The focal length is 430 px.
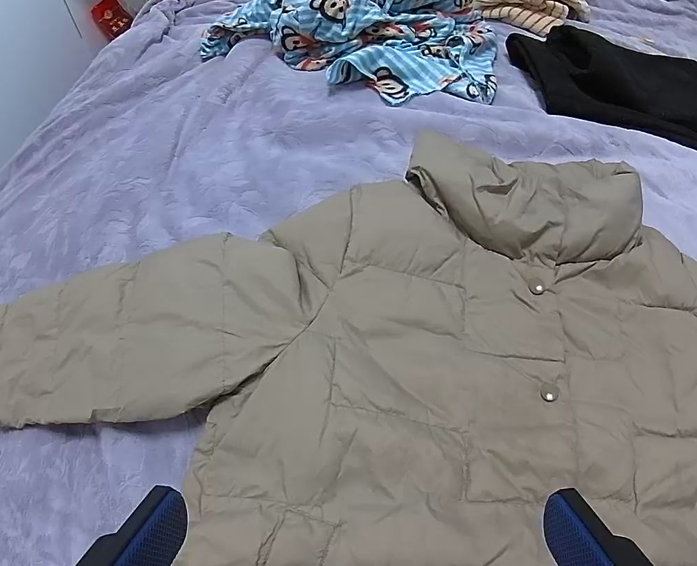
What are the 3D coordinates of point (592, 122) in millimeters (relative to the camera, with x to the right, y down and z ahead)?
(318, -231, 478)

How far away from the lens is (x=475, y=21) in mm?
682

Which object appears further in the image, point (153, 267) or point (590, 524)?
point (153, 267)

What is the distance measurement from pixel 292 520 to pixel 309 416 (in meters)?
0.073

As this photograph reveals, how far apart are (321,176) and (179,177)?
181 millimetres

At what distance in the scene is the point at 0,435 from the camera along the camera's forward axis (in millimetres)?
318

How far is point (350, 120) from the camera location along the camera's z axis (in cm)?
49.1

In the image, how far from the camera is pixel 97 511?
27.1 cm

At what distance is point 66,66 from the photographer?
4.707 ft

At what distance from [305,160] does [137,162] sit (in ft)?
0.722

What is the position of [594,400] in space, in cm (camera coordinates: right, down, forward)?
(18.7, 8.1, 27.6)

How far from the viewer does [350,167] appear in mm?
456

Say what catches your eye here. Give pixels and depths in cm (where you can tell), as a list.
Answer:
- folded black garment (635, 95): 49.5 cm
- beige puffer jacket (427, 393): 28.4 cm
- blue cartoon-print garment (378, 46)
- purple bedspread (116, 185): 47.2 cm

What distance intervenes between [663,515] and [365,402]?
0.800 ft

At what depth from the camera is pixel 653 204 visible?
16.40 inches

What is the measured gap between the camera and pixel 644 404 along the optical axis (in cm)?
27.0

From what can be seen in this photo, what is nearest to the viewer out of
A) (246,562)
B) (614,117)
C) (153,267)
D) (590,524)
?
(590,524)

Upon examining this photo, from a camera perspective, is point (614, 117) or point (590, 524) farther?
point (614, 117)
